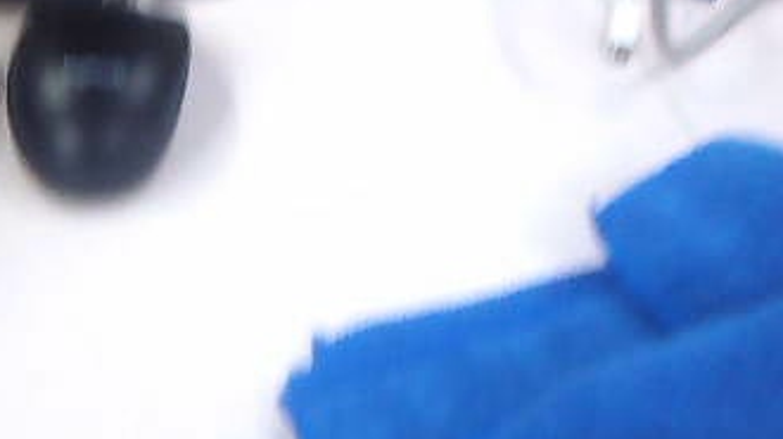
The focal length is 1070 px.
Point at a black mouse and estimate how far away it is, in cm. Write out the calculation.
Position in the image: (98, 72)
Endpoints: (9, 82), (176, 116)
Size in the image = √((176 - 9)² + (116 - 82)²) = 170 px
True size ≈ 5.6 cm
Depth = focal length × true size / size in the image = 1070 × 5.6 / 170 = 35.2 cm
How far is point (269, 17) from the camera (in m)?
0.458
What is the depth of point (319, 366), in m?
0.301
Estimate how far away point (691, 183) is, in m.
0.341
